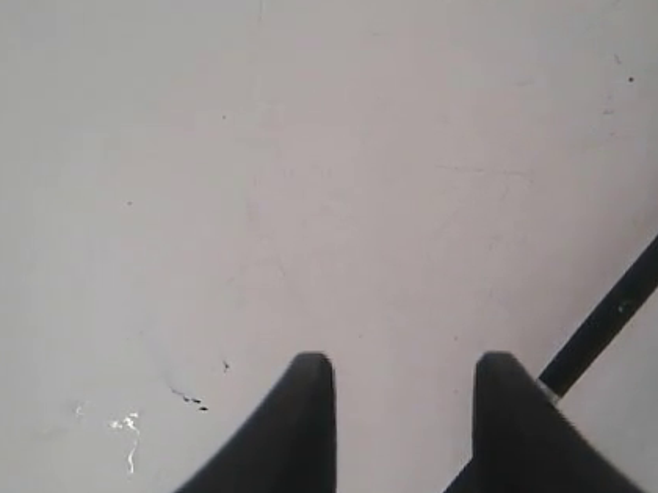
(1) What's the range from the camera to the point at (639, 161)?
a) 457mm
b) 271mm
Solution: b
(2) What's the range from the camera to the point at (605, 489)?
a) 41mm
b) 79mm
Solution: b
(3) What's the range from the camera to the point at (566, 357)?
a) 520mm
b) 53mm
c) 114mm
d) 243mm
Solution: d
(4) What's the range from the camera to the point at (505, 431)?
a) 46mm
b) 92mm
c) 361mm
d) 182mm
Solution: b
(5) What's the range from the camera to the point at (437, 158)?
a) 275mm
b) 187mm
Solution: a
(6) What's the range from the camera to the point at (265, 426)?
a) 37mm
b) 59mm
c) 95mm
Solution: c
